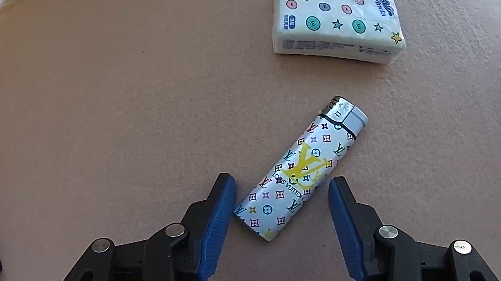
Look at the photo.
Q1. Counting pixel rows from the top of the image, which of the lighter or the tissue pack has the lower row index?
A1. the tissue pack

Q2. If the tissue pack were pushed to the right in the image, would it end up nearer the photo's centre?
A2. no

